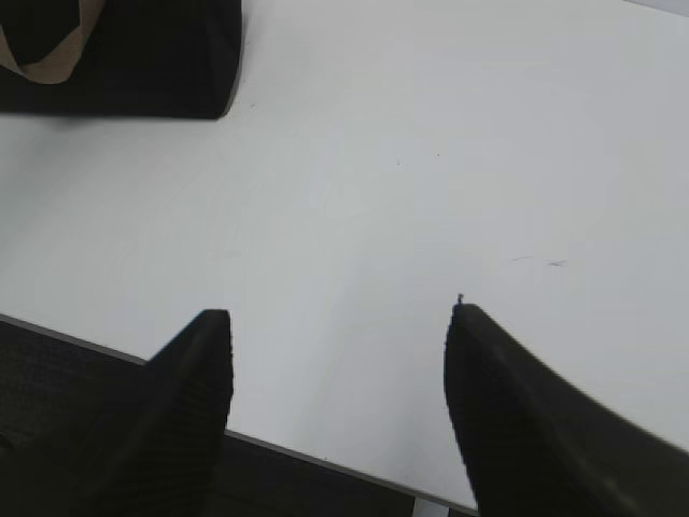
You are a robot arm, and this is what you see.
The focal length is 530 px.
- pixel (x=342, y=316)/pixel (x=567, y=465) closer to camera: pixel (x=567, y=465)
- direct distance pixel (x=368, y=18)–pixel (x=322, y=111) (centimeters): 14.4
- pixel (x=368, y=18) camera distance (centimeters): 54.9
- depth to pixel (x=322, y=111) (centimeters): 47.1
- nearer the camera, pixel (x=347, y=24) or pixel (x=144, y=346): pixel (x=144, y=346)
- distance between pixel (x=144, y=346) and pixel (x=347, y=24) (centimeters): 37.3
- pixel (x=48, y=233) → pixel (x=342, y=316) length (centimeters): 22.1
